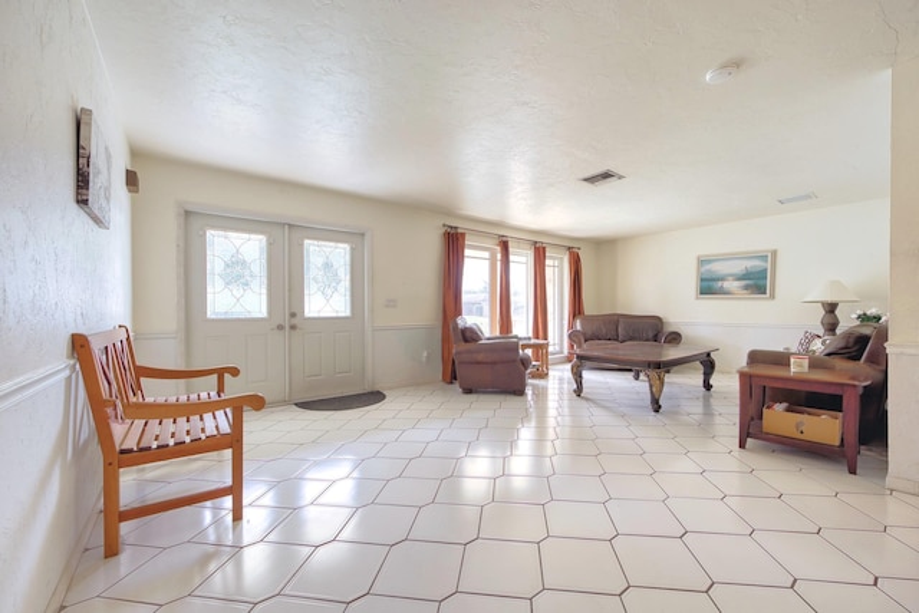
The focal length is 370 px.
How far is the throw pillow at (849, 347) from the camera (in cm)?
261.9
